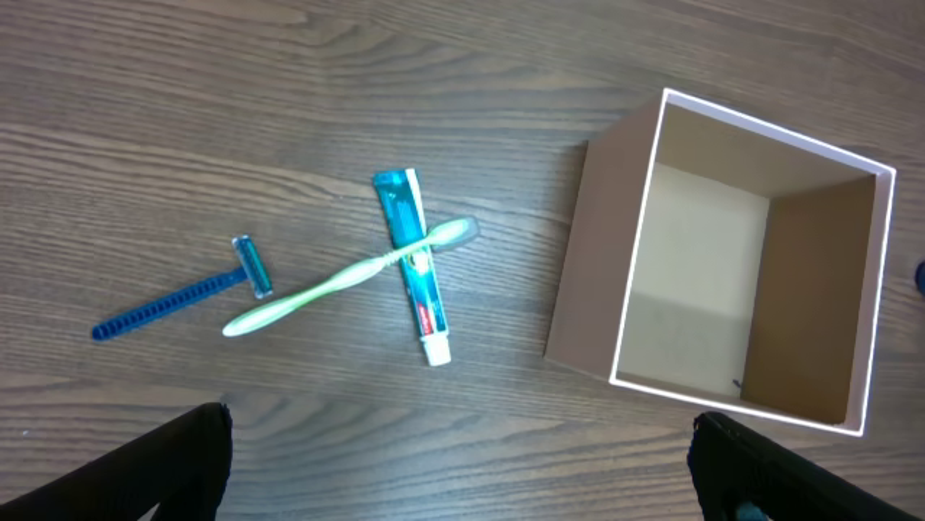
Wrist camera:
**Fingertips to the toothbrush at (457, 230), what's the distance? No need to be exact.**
254 mm

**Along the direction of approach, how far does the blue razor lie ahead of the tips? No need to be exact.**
207 mm

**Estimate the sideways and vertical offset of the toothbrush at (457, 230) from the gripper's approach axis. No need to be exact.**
5 mm left; 58 mm down

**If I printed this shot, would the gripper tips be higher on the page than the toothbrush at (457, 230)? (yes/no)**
no

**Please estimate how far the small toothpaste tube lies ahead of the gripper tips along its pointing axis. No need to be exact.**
268 mm

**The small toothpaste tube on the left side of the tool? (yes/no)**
yes

